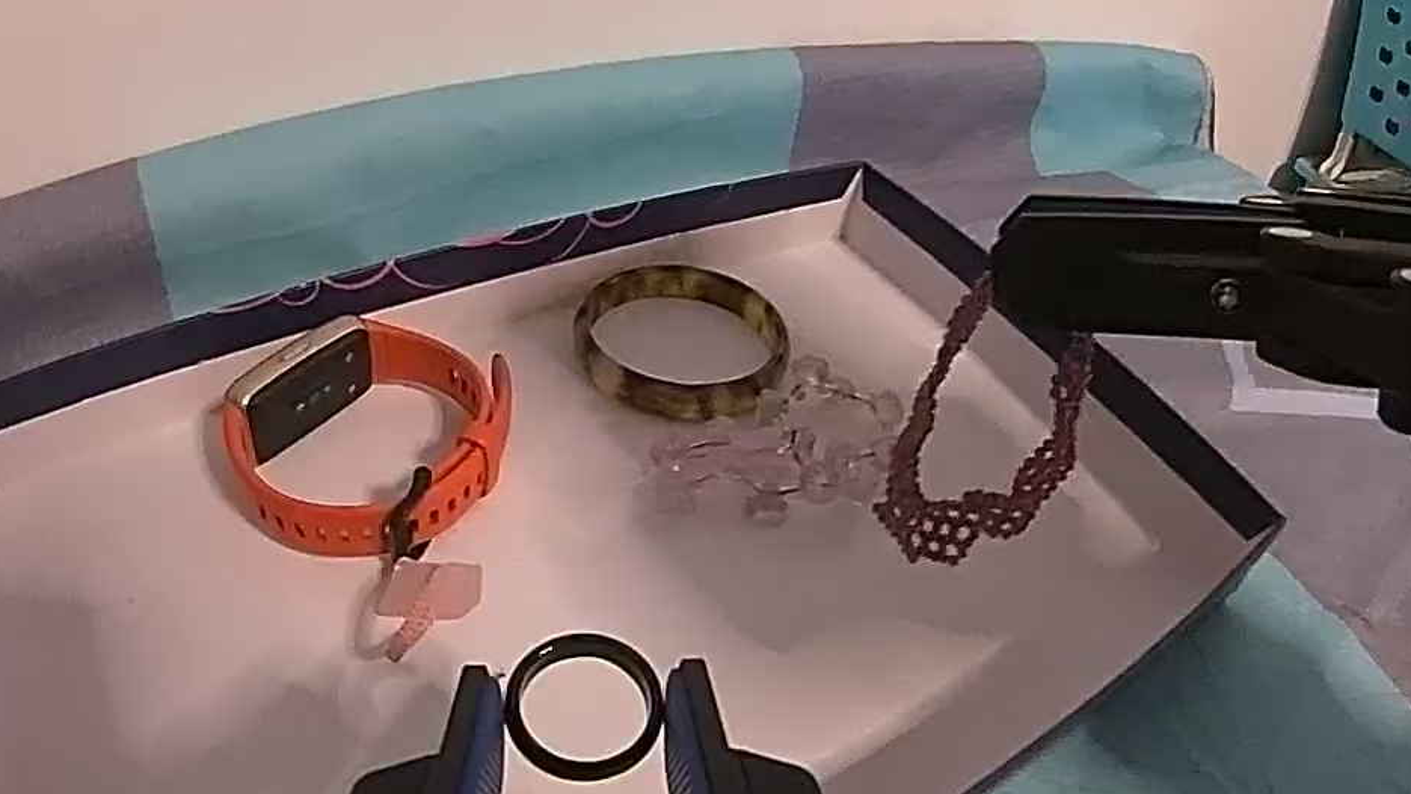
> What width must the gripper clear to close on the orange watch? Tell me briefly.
The real-world width of the orange watch is close to 6.8cm.
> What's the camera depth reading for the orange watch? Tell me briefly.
The depth of the orange watch is 22.5cm.
